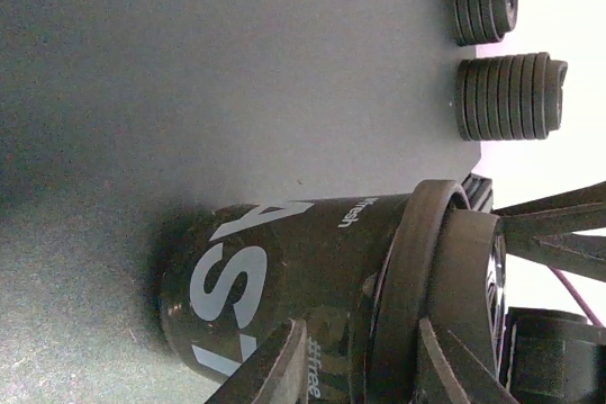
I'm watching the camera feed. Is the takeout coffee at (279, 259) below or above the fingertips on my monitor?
Above.

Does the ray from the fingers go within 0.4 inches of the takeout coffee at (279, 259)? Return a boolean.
False

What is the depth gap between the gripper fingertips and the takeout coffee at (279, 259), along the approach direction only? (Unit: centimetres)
3.0 centimetres forward.

